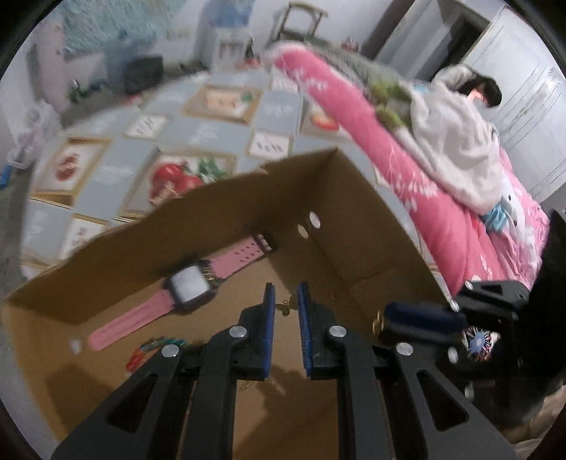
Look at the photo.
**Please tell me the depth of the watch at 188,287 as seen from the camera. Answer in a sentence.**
The distance from the camera to the watch at 188,287 is 174 millimetres.

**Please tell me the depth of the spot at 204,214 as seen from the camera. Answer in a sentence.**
The distance from the camera to the spot at 204,214 is 146 millimetres.

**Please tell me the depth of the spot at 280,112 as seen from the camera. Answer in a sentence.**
The distance from the camera to the spot at 280,112 is 335 millimetres.

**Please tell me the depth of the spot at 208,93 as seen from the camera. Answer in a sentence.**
The distance from the camera to the spot at 208,93 is 331 millimetres.

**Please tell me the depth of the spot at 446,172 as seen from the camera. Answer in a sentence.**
The distance from the camera to the spot at 446,172 is 353 millimetres.

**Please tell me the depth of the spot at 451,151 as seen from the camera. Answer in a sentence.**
The distance from the camera to the spot at 451,151 is 353 millimetres.

